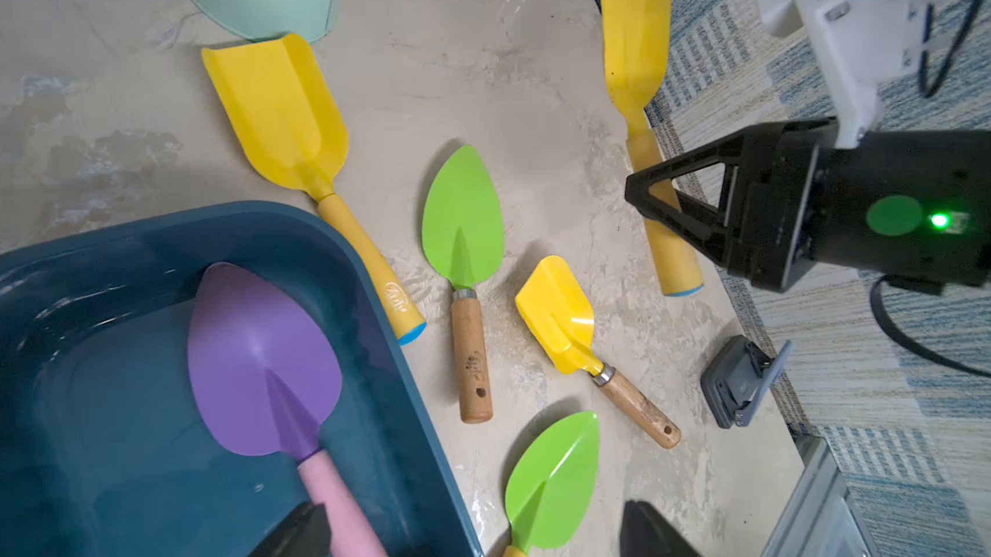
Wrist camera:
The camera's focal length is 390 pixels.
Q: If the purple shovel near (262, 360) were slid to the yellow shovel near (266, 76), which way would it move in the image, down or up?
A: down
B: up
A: B
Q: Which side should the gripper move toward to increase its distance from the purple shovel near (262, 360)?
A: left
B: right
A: B
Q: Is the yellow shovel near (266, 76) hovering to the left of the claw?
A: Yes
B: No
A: A
